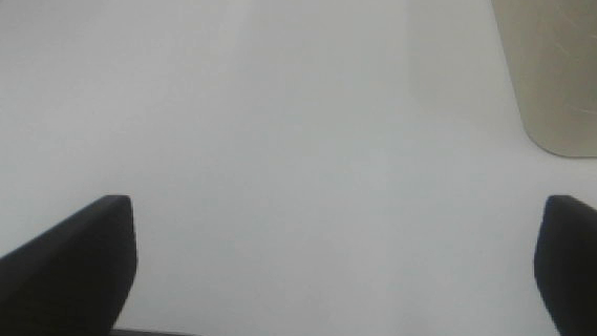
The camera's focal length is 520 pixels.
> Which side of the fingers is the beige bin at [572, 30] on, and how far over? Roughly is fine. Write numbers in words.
right: fifteen centimetres
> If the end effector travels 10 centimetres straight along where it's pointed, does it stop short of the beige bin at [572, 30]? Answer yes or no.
yes
